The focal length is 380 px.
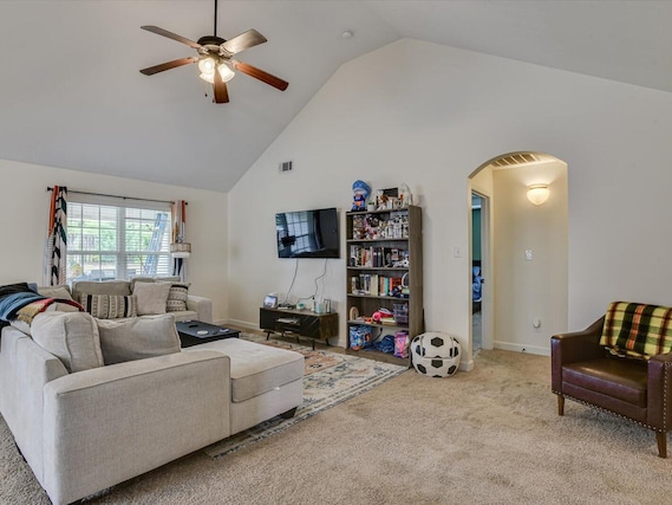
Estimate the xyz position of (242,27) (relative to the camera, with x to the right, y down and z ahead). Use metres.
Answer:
(-1.02, -2.45, 4.13)

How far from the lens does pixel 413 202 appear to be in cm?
437

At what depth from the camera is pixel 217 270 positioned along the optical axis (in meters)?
6.76

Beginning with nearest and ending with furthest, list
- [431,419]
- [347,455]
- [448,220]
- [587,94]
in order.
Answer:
[347,455]
[431,419]
[587,94]
[448,220]

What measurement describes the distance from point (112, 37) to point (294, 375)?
368cm

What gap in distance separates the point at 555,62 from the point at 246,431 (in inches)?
154

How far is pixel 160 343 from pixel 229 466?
824mm

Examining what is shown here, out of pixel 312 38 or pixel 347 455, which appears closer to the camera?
pixel 347 455

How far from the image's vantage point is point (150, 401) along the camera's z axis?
6.55ft

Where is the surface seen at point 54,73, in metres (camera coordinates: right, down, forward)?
(-2.86, -1.82, 3.86)

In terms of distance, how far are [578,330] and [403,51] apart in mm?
3586

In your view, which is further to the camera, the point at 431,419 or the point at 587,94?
the point at 587,94

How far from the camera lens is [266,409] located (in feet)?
8.50

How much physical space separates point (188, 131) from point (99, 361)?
13.3 ft

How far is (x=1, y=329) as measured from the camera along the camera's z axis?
8.64ft

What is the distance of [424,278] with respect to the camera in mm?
4346

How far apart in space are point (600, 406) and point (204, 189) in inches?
241

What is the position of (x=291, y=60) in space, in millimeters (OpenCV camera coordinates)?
(-572, -2433, 4813)

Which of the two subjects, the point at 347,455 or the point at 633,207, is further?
the point at 633,207

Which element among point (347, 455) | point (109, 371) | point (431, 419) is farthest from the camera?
point (431, 419)

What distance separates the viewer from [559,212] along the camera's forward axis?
4481mm

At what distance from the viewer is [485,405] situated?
311 cm

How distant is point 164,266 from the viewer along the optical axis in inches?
244
